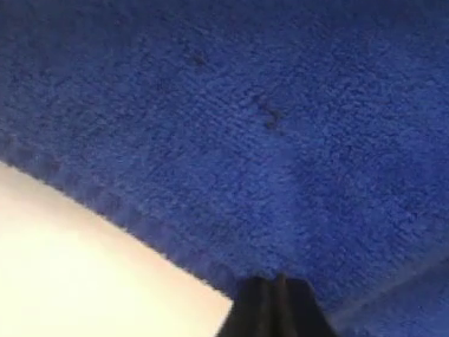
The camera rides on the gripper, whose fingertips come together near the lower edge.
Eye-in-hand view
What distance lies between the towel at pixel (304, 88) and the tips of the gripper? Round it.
2 inches
